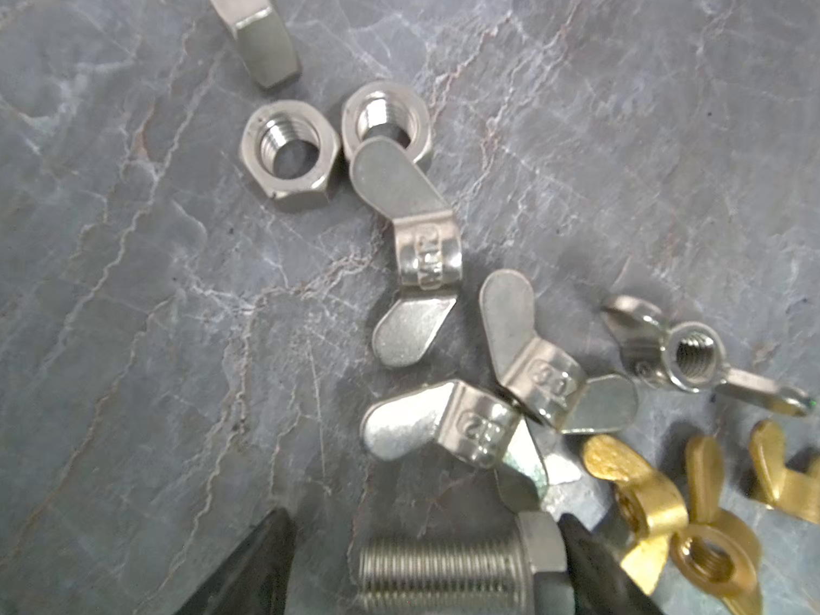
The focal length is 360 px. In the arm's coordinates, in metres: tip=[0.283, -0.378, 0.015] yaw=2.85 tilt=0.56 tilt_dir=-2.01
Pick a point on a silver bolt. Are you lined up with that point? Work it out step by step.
Silver bolt: pixel (451, 569)
Spot straight below the gripper: (417, 526)
Error right in the image ≈ 0.007 m
Error up in the image ≈ -0.005 m
Image right, in the arm's axes = (cos(yaw), sin(yaw)) = (cos(2.85), sin(2.85)) = (-0.958, 0.287)
Image up, in the arm's axes = (-sin(yaw), cos(yaw)) = (-0.287, -0.958)
Move = error right × image right + error up × image up = 0.007 × (-0.958, 0.287) + (-0.005) × (-0.287, -0.958) = (-0.005, 0.007) m
Goal = tip + move = (0.283, -0.378) + (-0.005, 0.007) = (0.278, -0.371) m
Distance to move = √((-0.005)² + 0.007²) = 0.009 m
Lined up (within 0.02 m)? 0.009 < 0.02, so yes
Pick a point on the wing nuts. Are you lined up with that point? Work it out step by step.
Wing nuts: pixel (474, 432)
Spot straight below the gripper: (417, 526)
Error right in the image ≈ 0.011 m
Error up in the image ≈ 0.024 m
Image right, in the arm's axes = (cos(yaw), sin(yaw)) = (cos(2.85), sin(2.85)) = (-0.958, 0.287)
Image up, in the arm's axes = (-sin(yaw), cos(yaw)) = (-0.287, -0.958)
Move = error right × image right + error up × image up = 0.011 × (-0.958, 0.287) + 0.024 × (-0.287, -0.958) = (-0.017, -0.020) m
Goal = tip + move = (0.283, -0.378) + (-0.017, -0.020) = (0.266, -0.398) m
Distance to move = √((-0.017)² + (-0.020)²) = 0.026 m
Lined up (within 0.02 m)? 0.026 ≥ 0.02, so no
